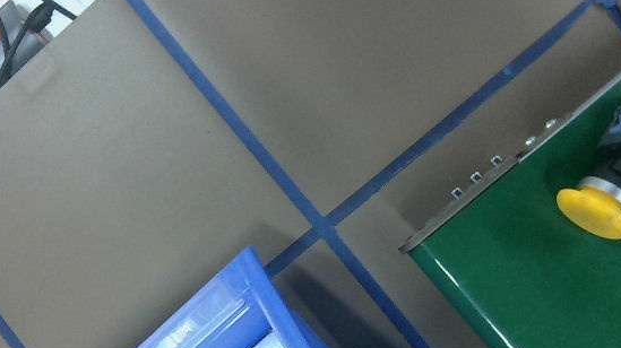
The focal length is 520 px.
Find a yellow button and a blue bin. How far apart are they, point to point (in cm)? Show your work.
Yellow button: at (591, 208), depth ~ 30.0 cm
Blue bin: at (232, 327), depth ~ 34.5 cm
Offset across the image ~ 22.5 cm
Depth offset = 34.5 - 30.0 = 4.5 cm
Straight-line distance = sqrt(offset across the image**2 + depth offset**2) = sqrt(22.5**2 + 4.5**2) = 22.9 cm
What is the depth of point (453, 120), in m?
0.375
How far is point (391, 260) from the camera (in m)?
0.381
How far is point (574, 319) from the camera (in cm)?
31.5
